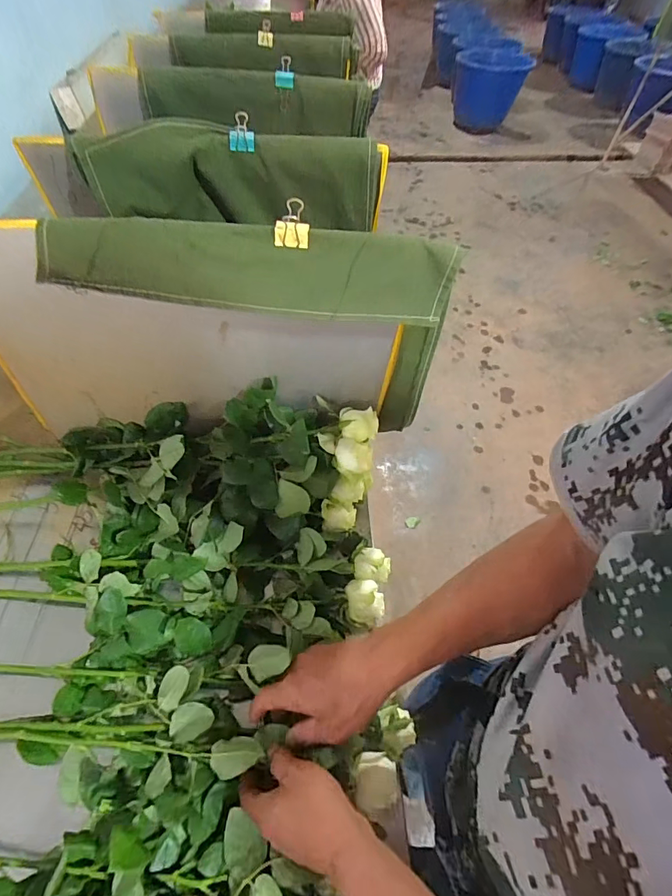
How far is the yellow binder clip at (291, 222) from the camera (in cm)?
42.8
